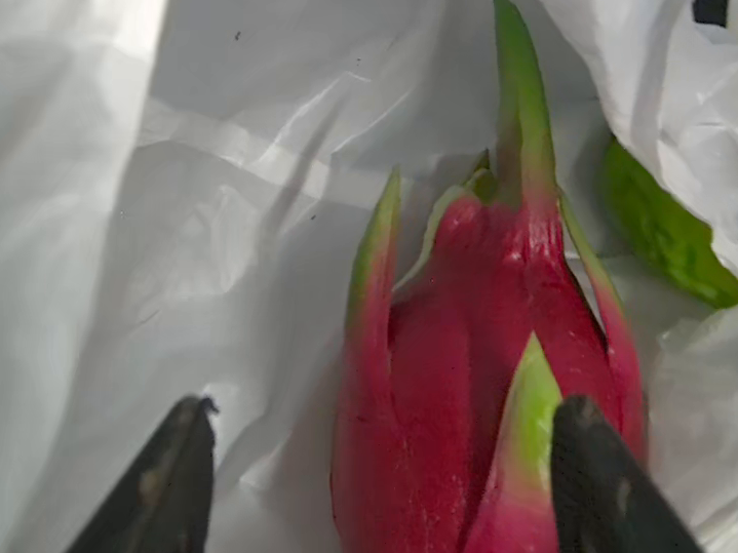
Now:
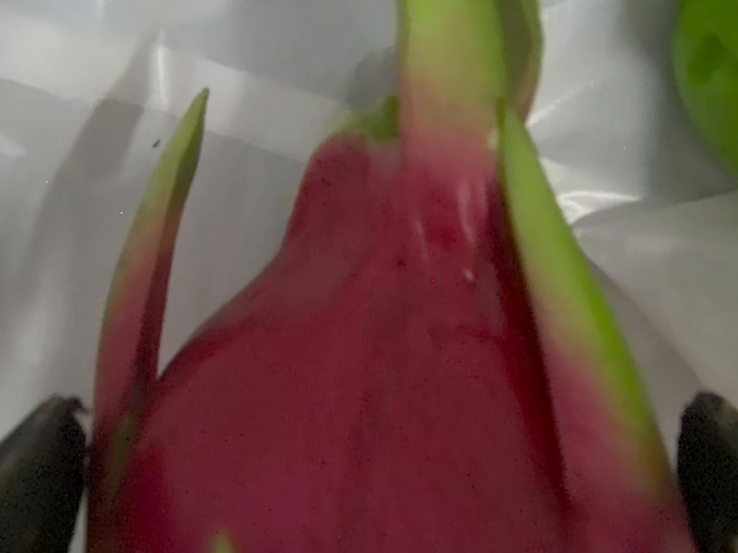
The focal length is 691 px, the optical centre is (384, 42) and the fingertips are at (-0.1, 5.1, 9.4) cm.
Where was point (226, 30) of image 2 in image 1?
[358, 154]
